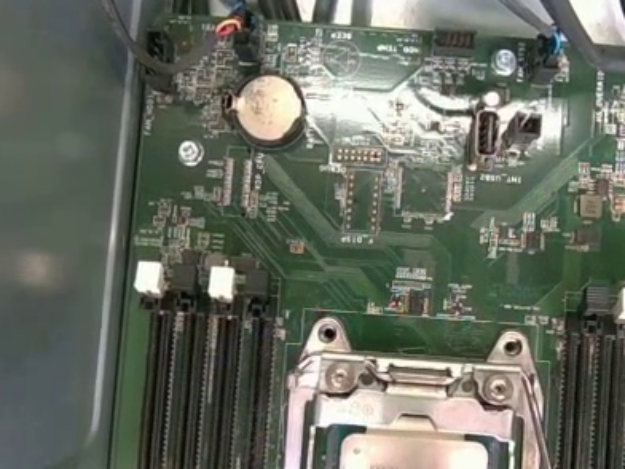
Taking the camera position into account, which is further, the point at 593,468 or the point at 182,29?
the point at 182,29

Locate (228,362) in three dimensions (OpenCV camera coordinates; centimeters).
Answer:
(-2.4, 3.8, 18.9)

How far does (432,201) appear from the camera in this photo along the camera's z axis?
192mm

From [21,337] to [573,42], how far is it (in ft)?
0.524

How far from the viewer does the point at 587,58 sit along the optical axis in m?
0.178

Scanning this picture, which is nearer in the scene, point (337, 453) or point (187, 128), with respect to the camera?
point (337, 453)

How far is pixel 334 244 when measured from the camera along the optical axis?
0.193 metres

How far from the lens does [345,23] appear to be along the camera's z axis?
0.218 metres

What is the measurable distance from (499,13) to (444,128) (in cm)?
4.9

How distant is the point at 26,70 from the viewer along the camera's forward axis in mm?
148

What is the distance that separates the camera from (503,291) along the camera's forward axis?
186 mm

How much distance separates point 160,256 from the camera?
198mm

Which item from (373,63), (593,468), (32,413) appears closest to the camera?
(32,413)

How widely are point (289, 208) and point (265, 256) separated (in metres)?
0.016

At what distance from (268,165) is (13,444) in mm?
102

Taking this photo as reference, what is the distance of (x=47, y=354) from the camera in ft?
0.525

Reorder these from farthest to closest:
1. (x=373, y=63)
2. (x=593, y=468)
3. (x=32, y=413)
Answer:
1. (x=373, y=63)
2. (x=593, y=468)
3. (x=32, y=413)

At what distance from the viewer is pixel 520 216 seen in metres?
0.189

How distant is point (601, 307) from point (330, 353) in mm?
79

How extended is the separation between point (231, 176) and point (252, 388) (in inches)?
2.54

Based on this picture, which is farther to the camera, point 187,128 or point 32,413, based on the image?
point 187,128

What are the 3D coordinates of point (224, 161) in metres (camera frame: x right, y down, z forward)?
(-0.026, -0.022, 0.200)

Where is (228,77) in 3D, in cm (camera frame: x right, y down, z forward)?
(-2.5, -4.8, 20.4)
